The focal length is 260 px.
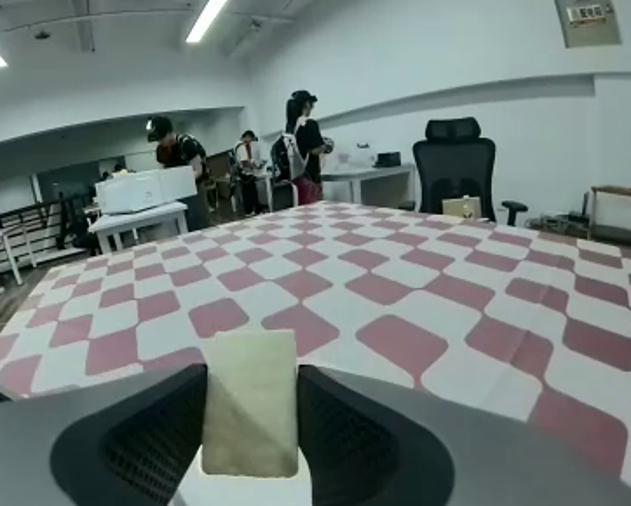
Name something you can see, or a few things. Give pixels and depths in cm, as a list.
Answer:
- food (251, 396): 9.2 cm

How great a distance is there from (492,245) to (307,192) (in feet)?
5.75

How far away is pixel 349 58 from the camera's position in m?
2.84

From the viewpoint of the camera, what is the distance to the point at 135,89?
325.5 cm

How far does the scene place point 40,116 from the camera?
2.40 meters

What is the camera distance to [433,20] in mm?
1992

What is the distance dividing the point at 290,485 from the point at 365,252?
0.42 meters

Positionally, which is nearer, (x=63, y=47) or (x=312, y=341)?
(x=312, y=341)

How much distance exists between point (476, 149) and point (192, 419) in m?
1.94

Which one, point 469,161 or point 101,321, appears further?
point 469,161

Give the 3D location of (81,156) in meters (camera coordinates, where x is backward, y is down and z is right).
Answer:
(-3.726, -1.943, -4.554)

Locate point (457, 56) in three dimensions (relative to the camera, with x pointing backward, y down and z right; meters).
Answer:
(-2.013, -1.740, 1.384)

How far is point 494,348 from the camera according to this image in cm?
24.0

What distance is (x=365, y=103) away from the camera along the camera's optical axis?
2947 millimetres

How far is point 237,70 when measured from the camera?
4.26 metres

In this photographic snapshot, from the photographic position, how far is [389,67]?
2536 millimetres

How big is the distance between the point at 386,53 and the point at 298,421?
11.054ft
